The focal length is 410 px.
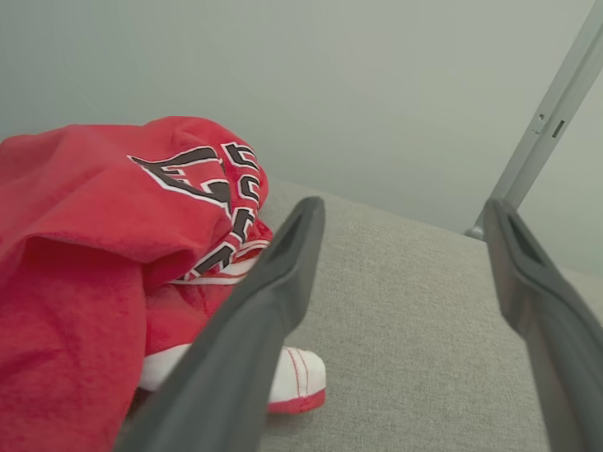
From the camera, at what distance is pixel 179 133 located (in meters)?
0.31

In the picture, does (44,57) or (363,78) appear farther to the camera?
(44,57)

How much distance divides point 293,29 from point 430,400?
1.913ft

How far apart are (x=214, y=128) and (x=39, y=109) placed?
24.27 inches

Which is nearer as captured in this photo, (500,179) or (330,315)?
(330,315)

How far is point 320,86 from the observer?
682mm

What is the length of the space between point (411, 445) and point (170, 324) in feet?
0.50

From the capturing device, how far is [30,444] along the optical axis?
17.5cm

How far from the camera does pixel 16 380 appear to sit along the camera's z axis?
17.7cm

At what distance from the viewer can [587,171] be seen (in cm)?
68.5

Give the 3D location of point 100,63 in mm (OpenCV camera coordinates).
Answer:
(-331, -274, 728)

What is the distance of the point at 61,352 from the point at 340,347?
0.16 m

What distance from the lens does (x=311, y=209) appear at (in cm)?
10.0

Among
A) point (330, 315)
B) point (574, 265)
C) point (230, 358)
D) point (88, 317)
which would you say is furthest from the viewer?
point (574, 265)

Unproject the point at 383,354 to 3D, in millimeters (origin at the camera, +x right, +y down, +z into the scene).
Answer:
(58, 90, 287)

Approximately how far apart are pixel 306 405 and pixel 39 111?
0.79 m

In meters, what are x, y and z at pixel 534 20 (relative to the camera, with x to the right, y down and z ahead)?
(0.370, -0.332, 0.562)

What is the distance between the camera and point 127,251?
0.18 meters

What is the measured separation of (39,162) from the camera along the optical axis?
0.29 meters

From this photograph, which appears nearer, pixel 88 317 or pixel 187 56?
pixel 88 317

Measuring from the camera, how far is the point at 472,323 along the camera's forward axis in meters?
0.33

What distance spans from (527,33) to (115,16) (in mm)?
667

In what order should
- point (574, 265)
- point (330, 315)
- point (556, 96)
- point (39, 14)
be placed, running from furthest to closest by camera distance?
1. point (574, 265)
2. point (39, 14)
3. point (556, 96)
4. point (330, 315)
